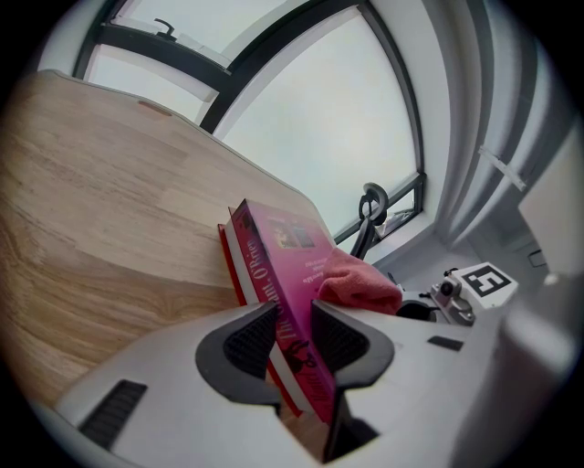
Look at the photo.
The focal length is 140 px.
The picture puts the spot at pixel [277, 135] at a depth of 70.9 cm.
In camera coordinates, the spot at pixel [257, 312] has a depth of 9.1 cm.
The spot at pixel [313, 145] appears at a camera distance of 79.7 cm.
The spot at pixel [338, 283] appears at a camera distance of 10.7 cm.
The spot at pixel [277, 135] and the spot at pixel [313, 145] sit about 23.9 cm from each other.
